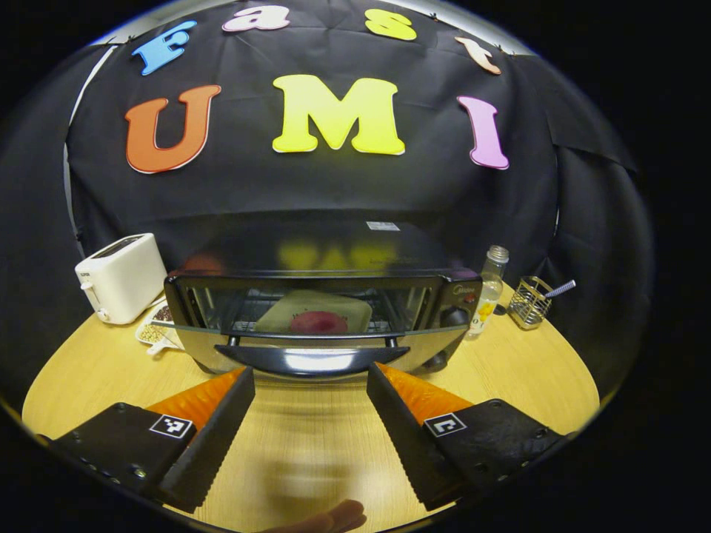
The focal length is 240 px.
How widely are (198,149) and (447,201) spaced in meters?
0.66

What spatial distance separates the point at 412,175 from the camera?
54.6 centimetres

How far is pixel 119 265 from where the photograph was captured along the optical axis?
0.872 ft

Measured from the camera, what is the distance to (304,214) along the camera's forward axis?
532 mm

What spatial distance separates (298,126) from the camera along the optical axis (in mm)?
454

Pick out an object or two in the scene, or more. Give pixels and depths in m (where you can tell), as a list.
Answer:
- white toaster (121,277): 0.274 m
- tray (286,312)
- electric oven (323,314)
- bottle (492,289): 0.330 m

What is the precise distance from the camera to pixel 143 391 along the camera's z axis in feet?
0.61

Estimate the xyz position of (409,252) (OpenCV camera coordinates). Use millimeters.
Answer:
(60, -17, 260)

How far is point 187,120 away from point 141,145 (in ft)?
0.52

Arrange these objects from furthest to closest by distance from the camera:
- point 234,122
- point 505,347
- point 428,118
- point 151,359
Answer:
point 428,118 → point 234,122 → point 505,347 → point 151,359

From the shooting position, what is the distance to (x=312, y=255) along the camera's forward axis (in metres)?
0.24

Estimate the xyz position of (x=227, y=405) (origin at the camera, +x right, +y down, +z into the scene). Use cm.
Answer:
(-5.7, 7.6, 8.2)

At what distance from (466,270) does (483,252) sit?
1.752 feet

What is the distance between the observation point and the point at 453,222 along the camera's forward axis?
0.61 meters

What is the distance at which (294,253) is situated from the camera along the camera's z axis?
242mm

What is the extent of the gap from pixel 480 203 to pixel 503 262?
37.5 cm

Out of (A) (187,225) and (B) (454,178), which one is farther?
(B) (454,178)

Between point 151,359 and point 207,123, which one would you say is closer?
point 151,359
